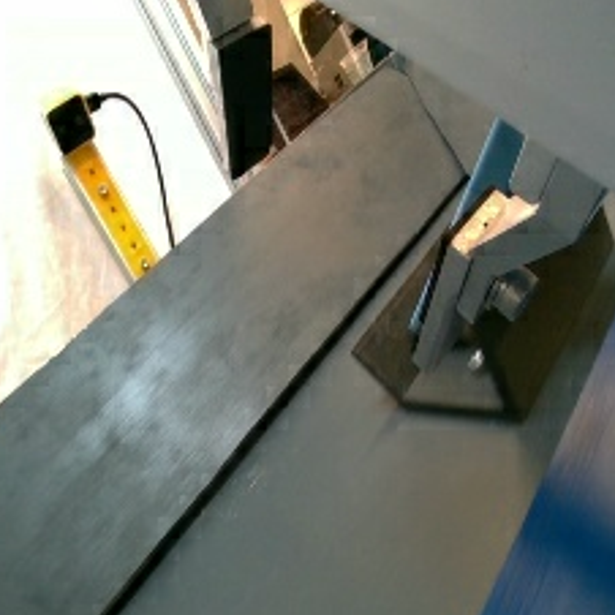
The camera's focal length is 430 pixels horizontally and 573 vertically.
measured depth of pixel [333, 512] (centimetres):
23.9
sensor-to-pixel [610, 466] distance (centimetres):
9.8
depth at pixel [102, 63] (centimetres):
55.7
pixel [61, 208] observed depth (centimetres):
52.1
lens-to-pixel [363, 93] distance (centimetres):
62.9
